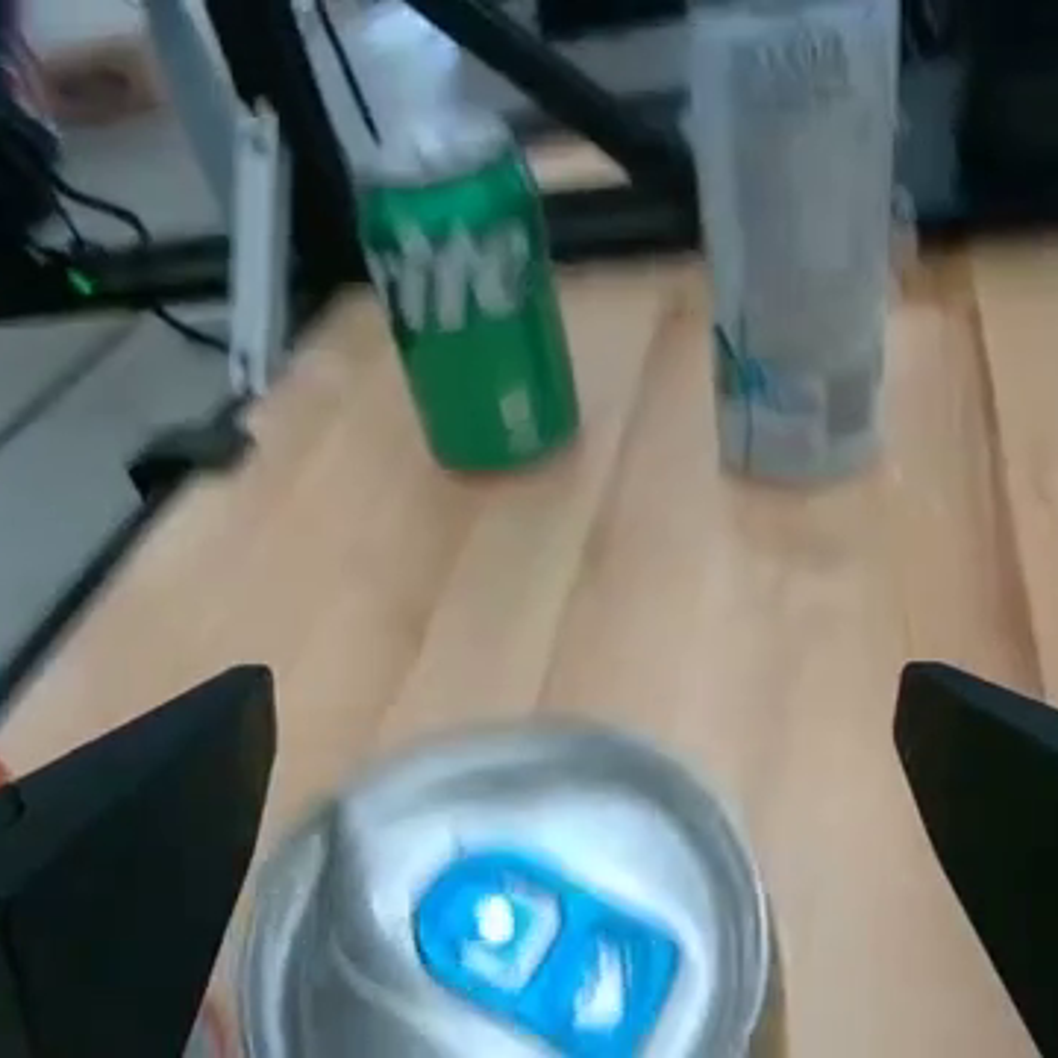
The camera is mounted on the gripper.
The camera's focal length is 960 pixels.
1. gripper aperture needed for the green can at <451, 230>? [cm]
6 centimeters
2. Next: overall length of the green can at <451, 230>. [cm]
13 centimeters
